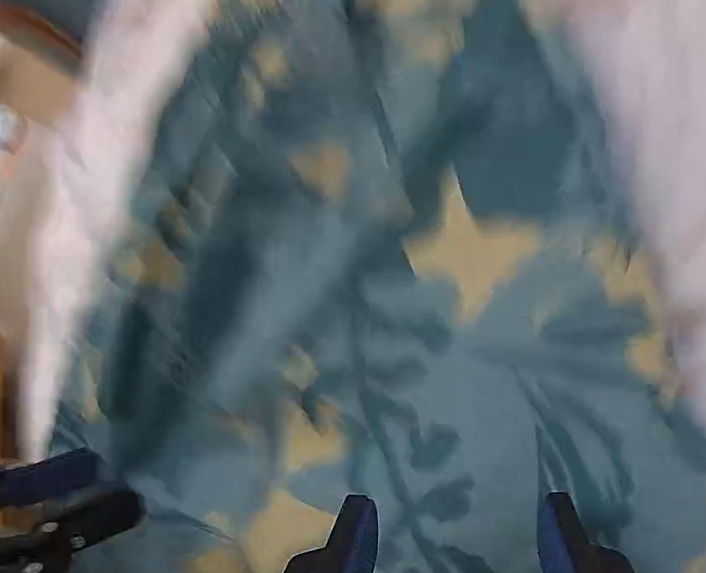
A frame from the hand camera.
how far away is pixel (272, 210) from the camera in this shot
[A] 0.238 meters [B] 0.025 meters [C] 0.112 meters [D] 0.052 meters
A
closer one? pixel (116, 525) / pixel (685, 523)
[A] pixel (116, 525) [B] pixel (685, 523)
B
Is pixel (74, 304) more in the foreground than pixel (443, 468)?
[A] Yes [B] No
B
